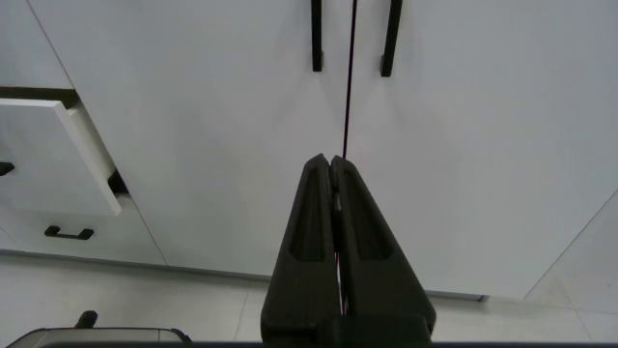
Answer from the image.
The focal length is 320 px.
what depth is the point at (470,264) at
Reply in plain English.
The estimated depth of the point at (470,264) from the camera is 62.2 centimetres.
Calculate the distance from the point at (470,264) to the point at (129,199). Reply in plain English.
The distance from the point at (470,264) to the point at (129,199) is 67.2 centimetres.
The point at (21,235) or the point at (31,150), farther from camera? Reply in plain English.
Between the point at (21,235) and the point at (31,150), the object deeper in the scene is the point at (21,235).
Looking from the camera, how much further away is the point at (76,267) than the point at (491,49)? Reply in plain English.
From the camera, the point at (76,267) is more distant than the point at (491,49) by 44.1 centimetres.
